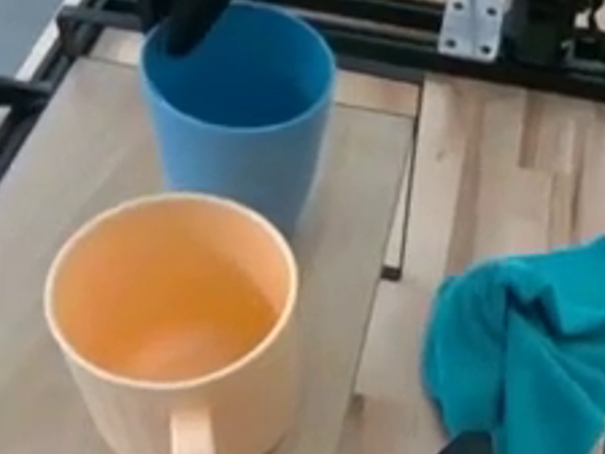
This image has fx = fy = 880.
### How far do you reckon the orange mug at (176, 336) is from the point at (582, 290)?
31.8 cm

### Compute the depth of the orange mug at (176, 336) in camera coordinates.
41.0 cm

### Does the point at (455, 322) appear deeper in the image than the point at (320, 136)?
yep

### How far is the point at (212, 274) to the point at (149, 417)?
7.4 cm

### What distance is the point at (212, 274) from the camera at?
38.9 cm

